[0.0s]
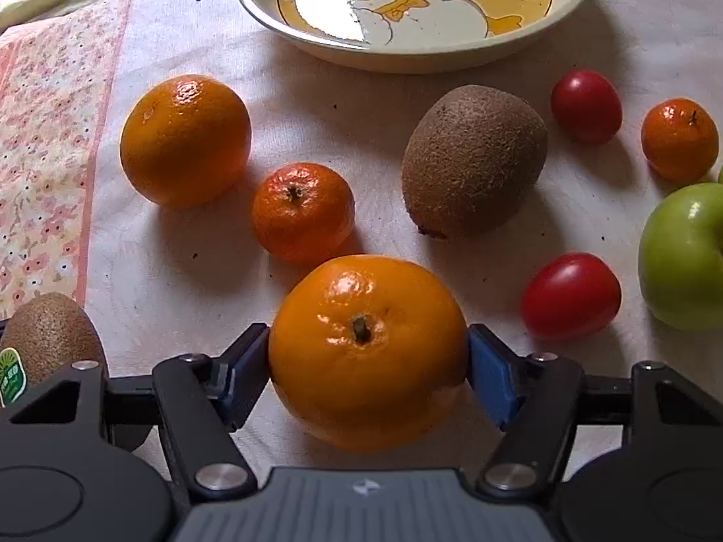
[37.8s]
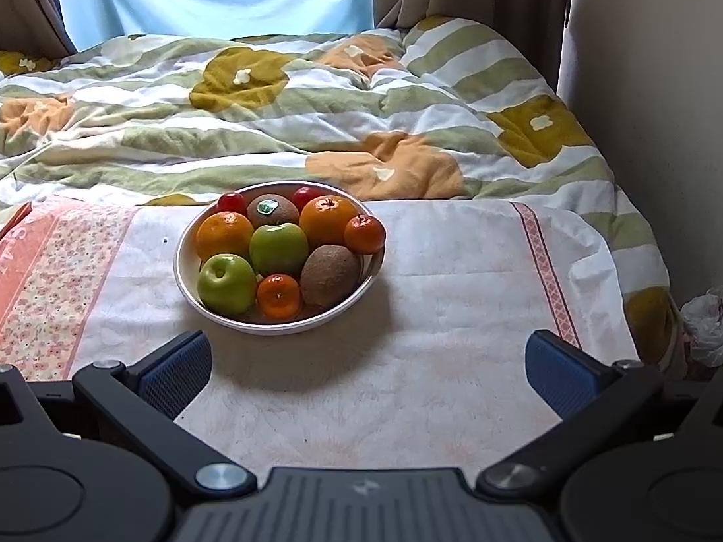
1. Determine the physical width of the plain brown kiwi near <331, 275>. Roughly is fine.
2 in
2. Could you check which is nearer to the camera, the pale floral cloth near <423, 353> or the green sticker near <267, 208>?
The pale floral cloth
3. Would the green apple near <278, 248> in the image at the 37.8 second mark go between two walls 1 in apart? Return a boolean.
False
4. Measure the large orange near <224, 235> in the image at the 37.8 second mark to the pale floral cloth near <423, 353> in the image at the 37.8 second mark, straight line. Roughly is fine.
8 in
